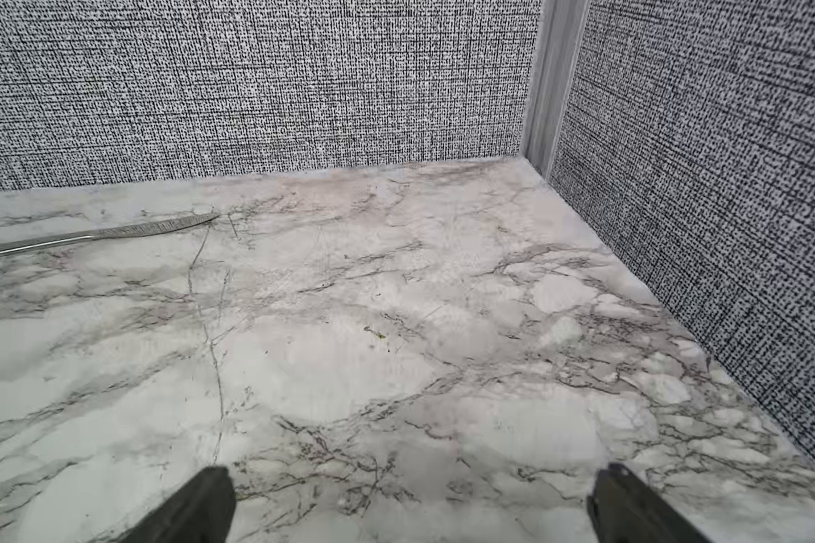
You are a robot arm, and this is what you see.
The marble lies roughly 18.4 cm from the fingertips.
